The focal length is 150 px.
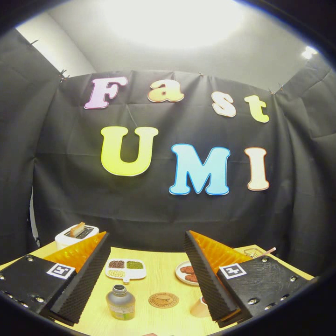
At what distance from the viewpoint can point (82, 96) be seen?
0.803 meters

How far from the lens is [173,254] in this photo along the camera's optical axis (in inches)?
25.34

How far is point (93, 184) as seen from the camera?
727 millimetres

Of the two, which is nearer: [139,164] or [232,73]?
[139,164]

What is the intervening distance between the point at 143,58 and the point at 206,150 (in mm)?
1712

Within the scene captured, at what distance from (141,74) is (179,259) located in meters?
1.294

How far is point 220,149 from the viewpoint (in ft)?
2.713

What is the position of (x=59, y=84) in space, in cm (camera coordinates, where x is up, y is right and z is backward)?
(77.5, -81.5, -80.4)

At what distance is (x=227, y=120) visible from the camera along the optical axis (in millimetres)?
871

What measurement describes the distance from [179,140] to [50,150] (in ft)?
2.551

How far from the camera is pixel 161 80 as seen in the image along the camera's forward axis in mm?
880

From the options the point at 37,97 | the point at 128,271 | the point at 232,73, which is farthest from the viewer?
the point at 232,73

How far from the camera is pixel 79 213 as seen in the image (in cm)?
69.3

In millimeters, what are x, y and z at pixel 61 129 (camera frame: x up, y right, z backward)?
(285, -650, -751)

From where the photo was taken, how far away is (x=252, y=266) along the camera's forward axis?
0.213ft

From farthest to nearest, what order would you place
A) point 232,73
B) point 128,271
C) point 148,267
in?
point 232,73 > point 148,267 > point 128,271

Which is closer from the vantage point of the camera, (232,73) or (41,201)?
(41,201)

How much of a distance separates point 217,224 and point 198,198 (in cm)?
20.7

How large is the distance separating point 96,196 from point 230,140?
32.84 inches

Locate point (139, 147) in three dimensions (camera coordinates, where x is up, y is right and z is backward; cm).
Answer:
(12.0, -15.0, -78.3)

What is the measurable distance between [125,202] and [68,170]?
0.384 m

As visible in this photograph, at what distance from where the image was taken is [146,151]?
78.0 cm

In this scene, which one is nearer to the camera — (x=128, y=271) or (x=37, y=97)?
(x=128, y=271)
